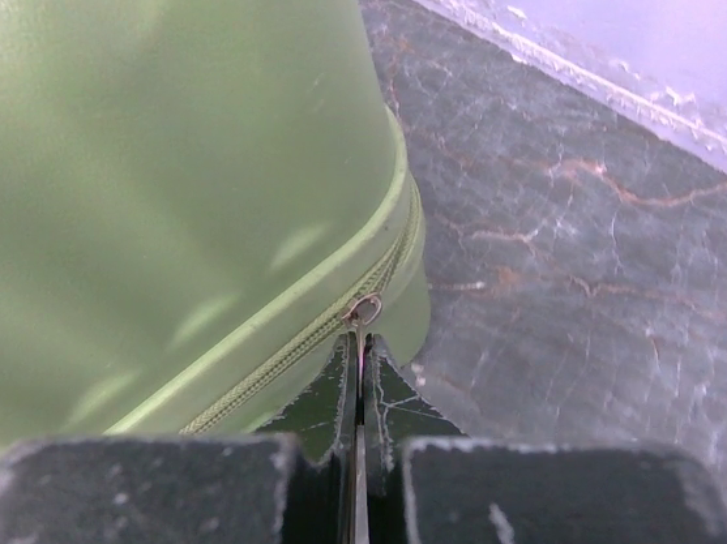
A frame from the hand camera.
> distance from the spot at (x=112, y=157) to the spot at (x=565, y=281)? Answer in m. Answer in JSON.
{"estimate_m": 0.244}
> distance from the spot at (x=477, y=244) to the spot at (x=243, y=380)? Answer in m. Answer in JSON.
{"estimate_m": 0.191}
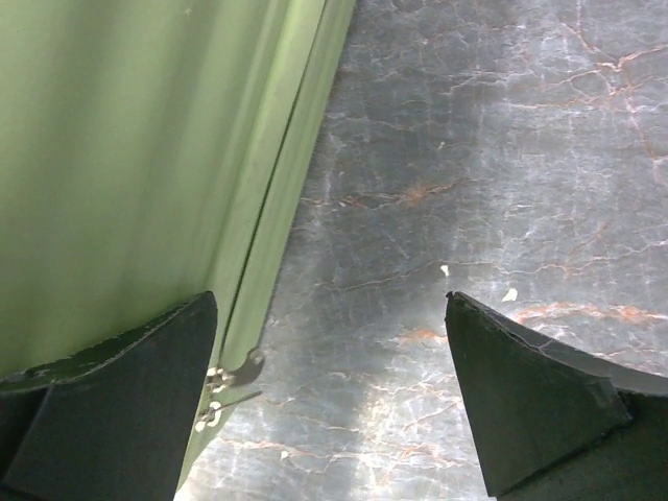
> distance from the spot at (x=363, y=273) to the spot at (x=588, y=96)? Answer in m. Answer in JSON.
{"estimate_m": 0.189}
> distance from the spot at (x=493, y=130) to the spot at (x=337, y=385)? Answer in m. Answer in JSON.
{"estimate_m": 0.211}
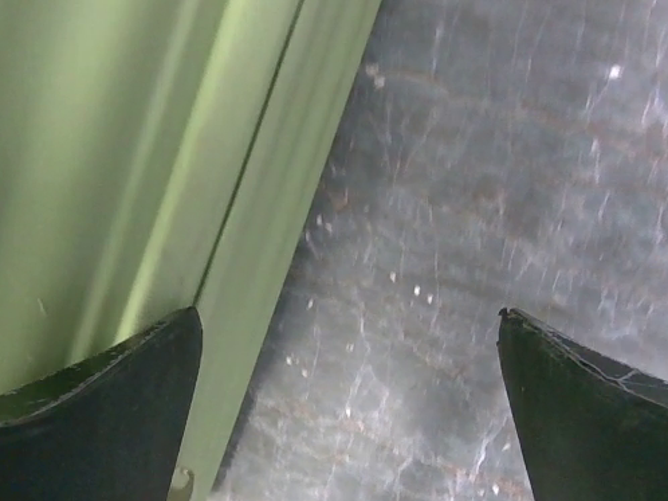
> distance from the spot at (x=380, y=368) to the spot at (x=169, y=396)? Answer in m. Answer in JSON.
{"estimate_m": 0.152}
> distance from the spot at (x=617, y=402) to the spot at (x=517, y=490)? Answer in m. Answer in JSON.
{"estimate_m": 0.191}
